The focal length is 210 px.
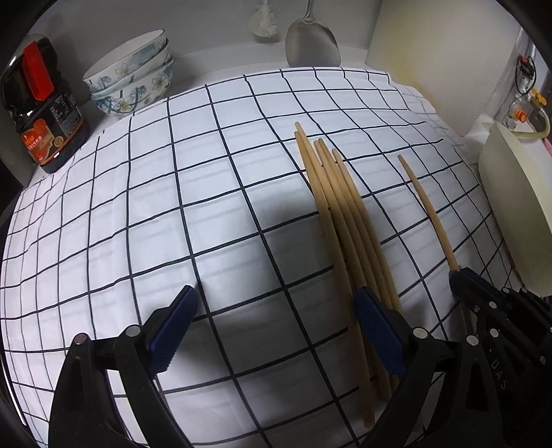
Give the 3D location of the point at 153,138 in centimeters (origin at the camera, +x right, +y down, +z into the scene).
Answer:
(-12.2, -9.1, 17.1)

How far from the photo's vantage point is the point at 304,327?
4.40 inches

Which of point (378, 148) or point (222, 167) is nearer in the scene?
point (222, 167)

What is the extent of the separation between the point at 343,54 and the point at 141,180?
44.6 cm

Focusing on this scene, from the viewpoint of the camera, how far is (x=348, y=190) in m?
0.154

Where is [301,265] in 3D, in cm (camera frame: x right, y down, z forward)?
(1.6, 2.2, 12.9)

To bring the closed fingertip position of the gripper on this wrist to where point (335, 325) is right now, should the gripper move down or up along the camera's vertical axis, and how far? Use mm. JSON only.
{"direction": "down", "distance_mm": 22}

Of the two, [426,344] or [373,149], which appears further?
[373,149]

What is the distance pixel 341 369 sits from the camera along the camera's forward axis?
0.326 feet

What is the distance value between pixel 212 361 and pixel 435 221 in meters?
0.204

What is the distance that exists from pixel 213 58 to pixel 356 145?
274 mm

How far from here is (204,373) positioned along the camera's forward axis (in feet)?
0.312

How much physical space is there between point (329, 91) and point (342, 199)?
172 millimetres

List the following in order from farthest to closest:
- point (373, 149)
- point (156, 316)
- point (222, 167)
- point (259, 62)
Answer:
point (259, 62) → point (373, 149) → point (222, 167) → point (156, 316)

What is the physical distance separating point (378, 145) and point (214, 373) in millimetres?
238

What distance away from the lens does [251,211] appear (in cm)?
14.5

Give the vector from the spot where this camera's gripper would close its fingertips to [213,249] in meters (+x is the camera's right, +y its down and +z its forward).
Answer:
(-0.039, -0.022, 0.000)

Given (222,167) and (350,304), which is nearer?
(350,304)

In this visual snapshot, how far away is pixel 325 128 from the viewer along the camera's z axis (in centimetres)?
19.3

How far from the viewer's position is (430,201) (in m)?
0.160

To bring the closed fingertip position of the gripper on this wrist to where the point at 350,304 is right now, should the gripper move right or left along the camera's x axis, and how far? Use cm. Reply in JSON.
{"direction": "right", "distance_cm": 4.5}

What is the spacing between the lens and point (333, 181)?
15.7 cm

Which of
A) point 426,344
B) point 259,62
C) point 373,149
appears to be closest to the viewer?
point 426,344

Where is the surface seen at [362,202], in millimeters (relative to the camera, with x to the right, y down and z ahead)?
(65, -20, 151)

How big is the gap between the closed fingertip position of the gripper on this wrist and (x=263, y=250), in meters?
0.023

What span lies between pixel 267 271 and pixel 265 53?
36.1cm

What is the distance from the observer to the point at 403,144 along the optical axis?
0.632 ft
